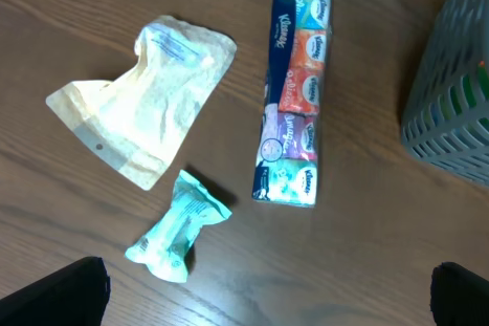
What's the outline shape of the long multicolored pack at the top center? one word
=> Rectangular
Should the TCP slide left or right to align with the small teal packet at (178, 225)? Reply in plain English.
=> The lateral correction needed for the small teal packet at (178, 225) is to the left.
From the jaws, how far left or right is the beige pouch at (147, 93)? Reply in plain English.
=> Measured sideways from the fingers, the position of the beige pouch at (147, 93) is 152 millimetres to the left.
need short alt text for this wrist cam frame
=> Packets and a basket on a wooden table
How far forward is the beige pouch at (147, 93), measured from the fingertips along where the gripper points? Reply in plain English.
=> The forward offset of the beige pouch at (147, 93) from the gripper's fingertips along the gripper's pointing direction is 344 millimetres.
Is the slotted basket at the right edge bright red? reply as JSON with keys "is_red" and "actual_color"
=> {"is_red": false, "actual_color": "grey"}
